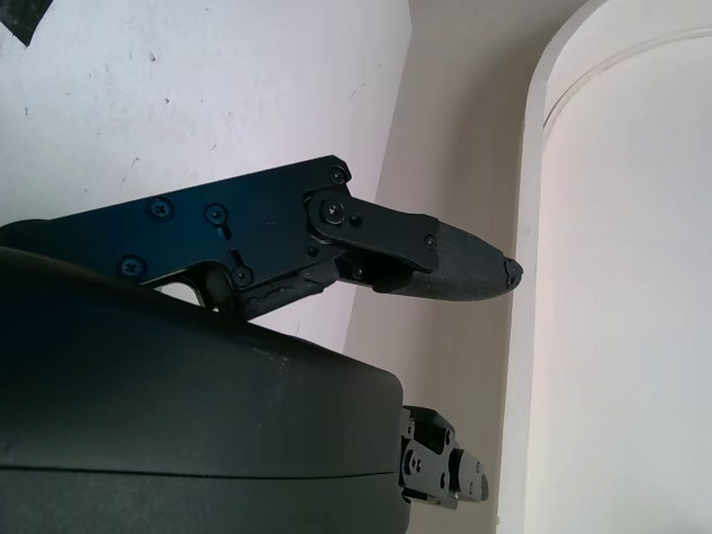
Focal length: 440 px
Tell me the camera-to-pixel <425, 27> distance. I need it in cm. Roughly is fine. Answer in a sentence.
It's roughly 103 cm from the lens.
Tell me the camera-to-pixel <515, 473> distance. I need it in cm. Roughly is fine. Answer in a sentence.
It's roughly 64 cm from the lens.
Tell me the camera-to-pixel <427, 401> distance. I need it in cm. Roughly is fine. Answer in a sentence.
It's roughly 77 cm from the lens.
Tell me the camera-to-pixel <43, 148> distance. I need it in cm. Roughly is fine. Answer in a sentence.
It's roughly 21 cm from the lens.
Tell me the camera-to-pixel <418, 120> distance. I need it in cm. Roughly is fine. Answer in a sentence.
It's roughly 98 cm from the lens.
